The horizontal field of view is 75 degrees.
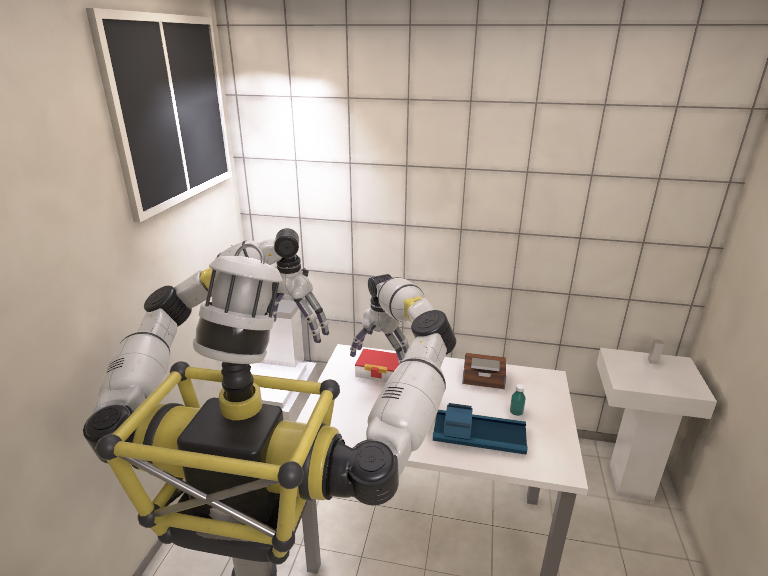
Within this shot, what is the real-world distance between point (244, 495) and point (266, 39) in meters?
2.13

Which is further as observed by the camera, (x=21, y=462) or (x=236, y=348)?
(x=21, y=462)

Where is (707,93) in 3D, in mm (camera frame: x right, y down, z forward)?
(1399, -841, 2178)

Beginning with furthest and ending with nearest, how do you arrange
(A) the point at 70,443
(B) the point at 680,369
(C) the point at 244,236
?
(C) the point at 244,236 > (B) the point at 680,369 > (A) the point at 70,443

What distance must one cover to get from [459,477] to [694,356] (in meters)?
1.40

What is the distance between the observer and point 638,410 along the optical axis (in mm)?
2490

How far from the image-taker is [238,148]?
2729mm

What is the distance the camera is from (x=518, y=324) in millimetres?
2841

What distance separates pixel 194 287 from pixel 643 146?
2043 millimetres

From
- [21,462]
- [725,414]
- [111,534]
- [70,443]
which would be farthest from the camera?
[725,414]

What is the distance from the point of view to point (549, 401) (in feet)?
7.04

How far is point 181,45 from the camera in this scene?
2181 millimetres

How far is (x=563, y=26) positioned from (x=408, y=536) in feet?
8.05

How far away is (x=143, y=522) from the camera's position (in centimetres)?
120.8

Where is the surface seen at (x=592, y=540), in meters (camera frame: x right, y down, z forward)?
(1.013, 1.227, 2.447)

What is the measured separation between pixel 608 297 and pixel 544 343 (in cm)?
42.8

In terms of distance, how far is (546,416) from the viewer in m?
2.06

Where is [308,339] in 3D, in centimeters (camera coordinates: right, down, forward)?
(-47.7, 32.5, 318.0)

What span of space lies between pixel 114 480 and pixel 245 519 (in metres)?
1.21

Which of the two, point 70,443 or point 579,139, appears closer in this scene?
point 70,443

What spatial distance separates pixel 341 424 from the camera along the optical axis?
2.01 m

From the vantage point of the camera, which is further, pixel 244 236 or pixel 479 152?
pixel 244 236

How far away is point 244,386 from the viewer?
4.054ft
